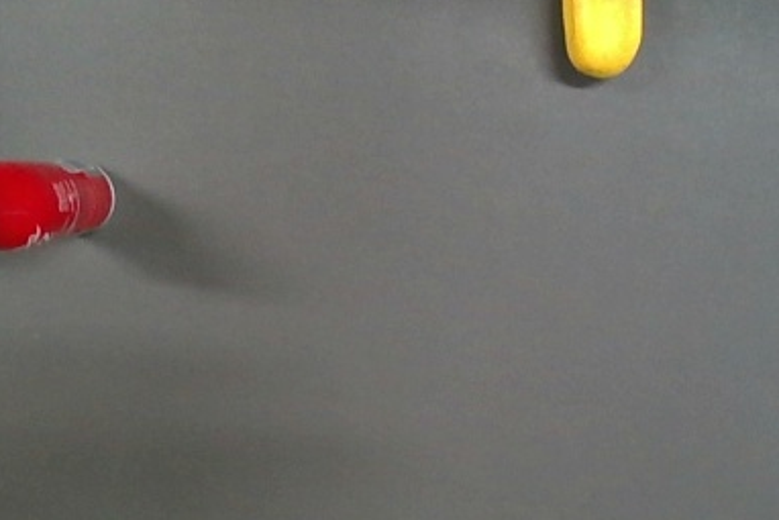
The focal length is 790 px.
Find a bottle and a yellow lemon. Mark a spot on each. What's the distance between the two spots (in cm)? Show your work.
Bottle: pixel (9, 202), depth: about 42.7 cm
Yellow lemon: pixel (602, 5), depth: about 46.7 cm
Difference in the image plane: about 35.8 cm
Depth difference = 46.7 - 42.7 = 4.0 cm
Total distance = sqrt(difference in the image plane^2 + depth difference^2) = sqrt(35.8^2 + 4.0^2) = 36.0 cm
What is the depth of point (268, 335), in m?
0.569
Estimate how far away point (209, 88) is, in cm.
53.5
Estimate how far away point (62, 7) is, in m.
0.528
